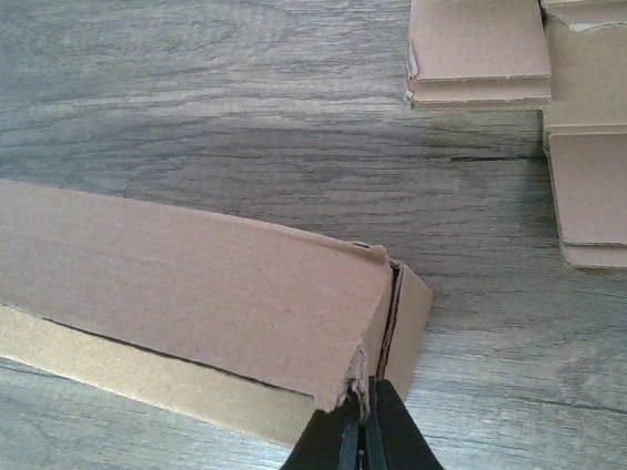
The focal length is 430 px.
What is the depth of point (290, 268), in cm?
10.6
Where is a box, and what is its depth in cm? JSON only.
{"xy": [242, 325], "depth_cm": 9.6}
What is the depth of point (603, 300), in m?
0.176
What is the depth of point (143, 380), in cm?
11.1
